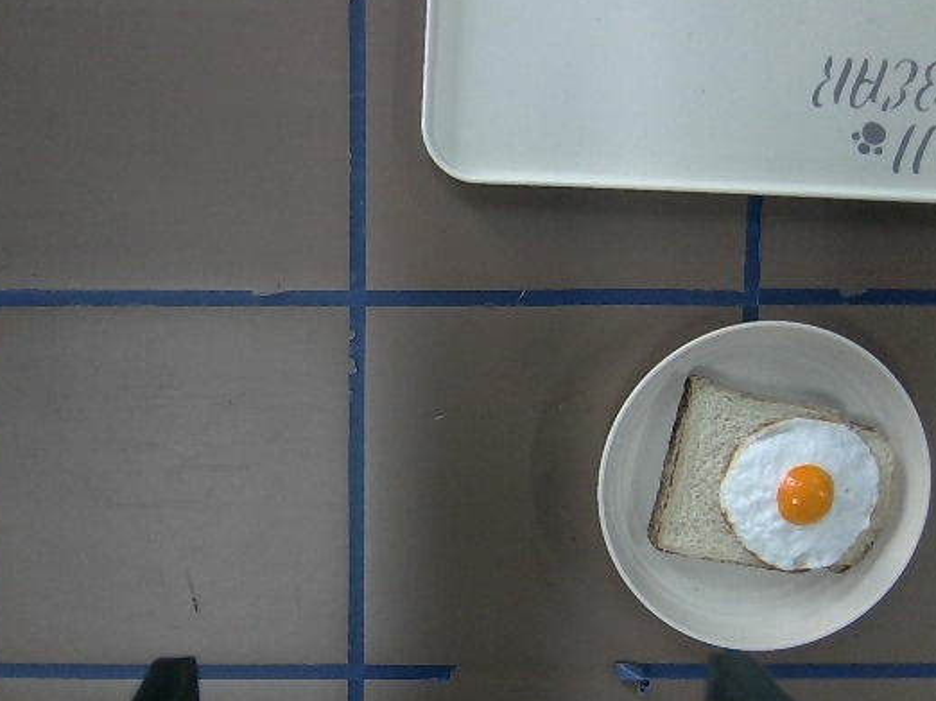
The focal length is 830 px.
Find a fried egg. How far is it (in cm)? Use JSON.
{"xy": [798, 493], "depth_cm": 48.9}
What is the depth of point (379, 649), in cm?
53.3
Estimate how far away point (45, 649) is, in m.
0.535
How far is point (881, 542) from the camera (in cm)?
50.9
